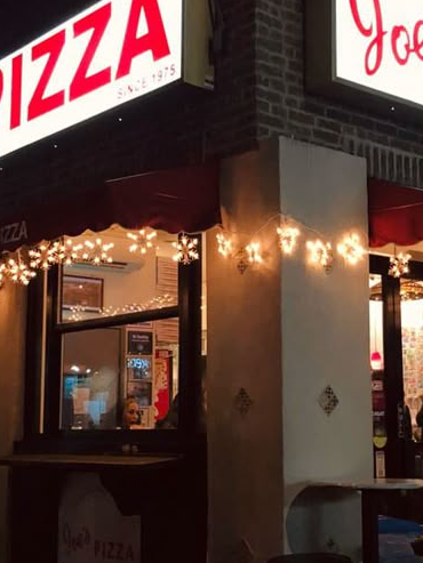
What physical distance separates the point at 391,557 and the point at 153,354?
2.23 m

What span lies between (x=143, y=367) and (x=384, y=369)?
6.02ft

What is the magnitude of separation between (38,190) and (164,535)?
3.15m

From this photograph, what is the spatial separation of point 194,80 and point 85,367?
2.74m

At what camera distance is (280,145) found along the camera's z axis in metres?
5.50

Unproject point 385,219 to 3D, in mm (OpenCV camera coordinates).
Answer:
(1143, -405, 5897)

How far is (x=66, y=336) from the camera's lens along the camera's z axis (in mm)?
7685

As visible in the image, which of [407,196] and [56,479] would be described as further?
[56,479]

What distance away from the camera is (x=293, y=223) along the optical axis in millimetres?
5452

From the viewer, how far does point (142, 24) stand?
628 centimetres

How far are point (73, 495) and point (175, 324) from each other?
165 centimetres

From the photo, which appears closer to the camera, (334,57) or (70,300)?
(334,57)

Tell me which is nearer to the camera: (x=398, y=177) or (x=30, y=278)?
(x=398, y=177)

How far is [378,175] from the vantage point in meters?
6.17

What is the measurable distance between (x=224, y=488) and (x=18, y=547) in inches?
105

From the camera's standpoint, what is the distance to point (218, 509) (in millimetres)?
5594

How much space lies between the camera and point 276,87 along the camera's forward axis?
5.72 meters

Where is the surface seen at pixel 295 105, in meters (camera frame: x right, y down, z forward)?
(0.54, -1.12, 5.79)

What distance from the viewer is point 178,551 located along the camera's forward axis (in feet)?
19.4

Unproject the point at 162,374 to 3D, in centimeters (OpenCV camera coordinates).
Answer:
(-35, 67, 665)

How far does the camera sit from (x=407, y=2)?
6.31m
